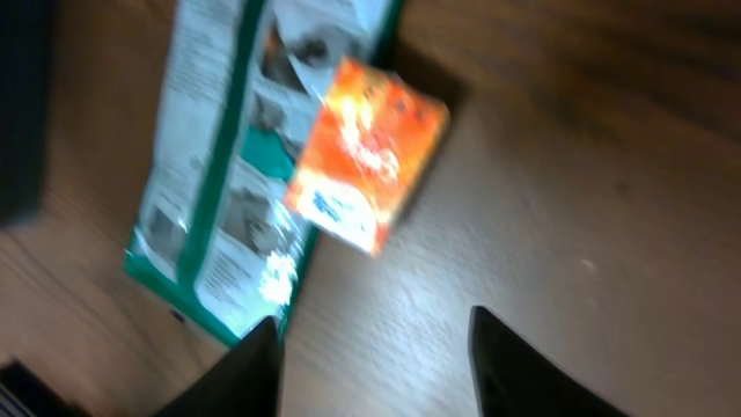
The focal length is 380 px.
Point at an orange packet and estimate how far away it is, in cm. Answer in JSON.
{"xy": [379, 125], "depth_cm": 16.1}
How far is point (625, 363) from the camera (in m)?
0.163
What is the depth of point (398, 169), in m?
0.162
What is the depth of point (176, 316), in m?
0.282
